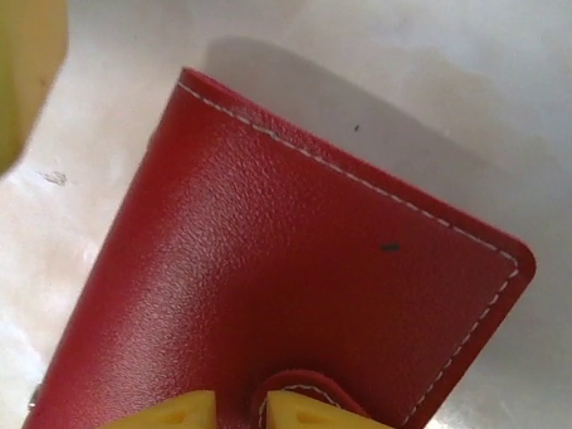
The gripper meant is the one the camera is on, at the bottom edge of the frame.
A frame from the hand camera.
Fingertips to the red cover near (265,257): how far?
about 30 millimetres
